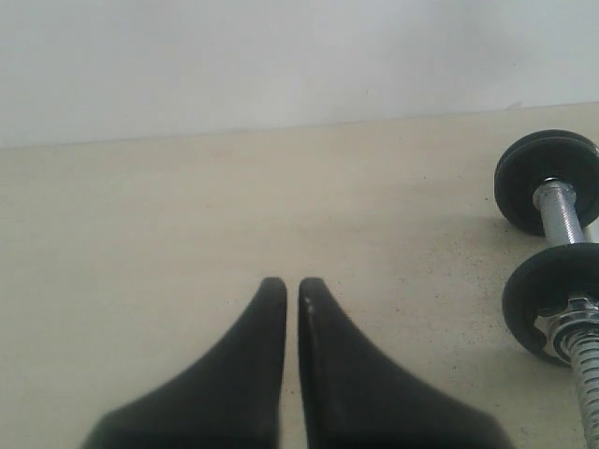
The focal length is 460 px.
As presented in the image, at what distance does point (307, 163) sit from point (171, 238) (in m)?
0.203

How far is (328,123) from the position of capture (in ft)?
2.174

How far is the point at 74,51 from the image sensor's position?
0.594 meters

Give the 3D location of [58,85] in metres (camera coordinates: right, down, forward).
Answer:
(-0.319, -0.158, 0.621)

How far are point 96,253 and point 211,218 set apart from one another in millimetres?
115

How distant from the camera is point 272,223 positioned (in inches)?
18.76

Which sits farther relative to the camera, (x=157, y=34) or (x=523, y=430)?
(x=157, y=34)

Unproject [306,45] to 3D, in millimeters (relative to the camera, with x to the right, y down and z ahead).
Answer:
(12, -205, 597)

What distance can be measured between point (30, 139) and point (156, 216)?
307 millimetres

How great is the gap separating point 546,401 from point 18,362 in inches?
14.50

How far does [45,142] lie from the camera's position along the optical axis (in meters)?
0.672

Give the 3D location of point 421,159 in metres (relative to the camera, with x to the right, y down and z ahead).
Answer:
(0.154, -0.055, 0.574)

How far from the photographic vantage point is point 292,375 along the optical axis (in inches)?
12.84

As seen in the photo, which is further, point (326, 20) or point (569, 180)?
point (326, 20)

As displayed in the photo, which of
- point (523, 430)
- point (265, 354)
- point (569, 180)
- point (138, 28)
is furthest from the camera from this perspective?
point (138, 28)

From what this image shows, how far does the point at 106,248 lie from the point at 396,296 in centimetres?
28.4

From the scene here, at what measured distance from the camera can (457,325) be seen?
13.72 inches

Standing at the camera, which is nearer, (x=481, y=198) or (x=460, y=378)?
(x=460, y=378)

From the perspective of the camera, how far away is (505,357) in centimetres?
32.3

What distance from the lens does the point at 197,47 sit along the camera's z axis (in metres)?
0.595

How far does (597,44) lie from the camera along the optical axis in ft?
1.995

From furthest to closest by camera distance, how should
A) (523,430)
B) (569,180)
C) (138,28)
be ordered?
1. (138,28)
2. (569,180)
3. (523,430)

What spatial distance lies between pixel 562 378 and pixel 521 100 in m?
0.457
